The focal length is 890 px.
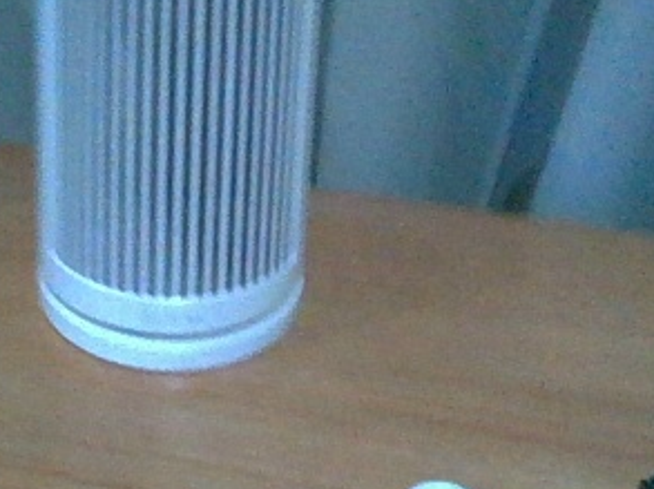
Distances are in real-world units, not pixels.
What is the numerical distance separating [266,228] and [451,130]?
23.7cm

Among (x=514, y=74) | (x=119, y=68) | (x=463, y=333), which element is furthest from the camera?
(x=514, y=74)

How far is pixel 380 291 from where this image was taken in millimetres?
447

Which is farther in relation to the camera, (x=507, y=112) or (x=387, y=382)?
(x=507, y=112)

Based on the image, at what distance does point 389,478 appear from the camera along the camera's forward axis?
0.340m

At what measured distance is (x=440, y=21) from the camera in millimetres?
518

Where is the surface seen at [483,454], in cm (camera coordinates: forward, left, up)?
(35.8, -6.1, -8.4)

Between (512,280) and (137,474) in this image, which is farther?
(512,280)

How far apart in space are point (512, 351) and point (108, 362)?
18.3 cm

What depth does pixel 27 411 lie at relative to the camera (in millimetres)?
346

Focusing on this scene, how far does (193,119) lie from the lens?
1.067 ft

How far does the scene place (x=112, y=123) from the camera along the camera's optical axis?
0.325 m

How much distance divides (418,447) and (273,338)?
0.083 metres

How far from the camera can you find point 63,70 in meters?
0.325

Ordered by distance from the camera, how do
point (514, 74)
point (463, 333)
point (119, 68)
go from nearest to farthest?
point (119, 68), point (463, 333), point (514, 74)

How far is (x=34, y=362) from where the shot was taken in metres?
0.371

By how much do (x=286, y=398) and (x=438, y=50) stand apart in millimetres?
249

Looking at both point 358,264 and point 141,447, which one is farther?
point 358,264

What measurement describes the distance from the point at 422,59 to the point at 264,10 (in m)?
0.226

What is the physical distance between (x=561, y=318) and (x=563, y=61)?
0.164 metres

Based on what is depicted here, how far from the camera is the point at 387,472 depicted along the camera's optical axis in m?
0.343

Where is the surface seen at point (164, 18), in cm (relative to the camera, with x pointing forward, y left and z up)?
(30.7, 5.6, 7.7)

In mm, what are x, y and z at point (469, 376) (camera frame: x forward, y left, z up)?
(399, -62, -59)
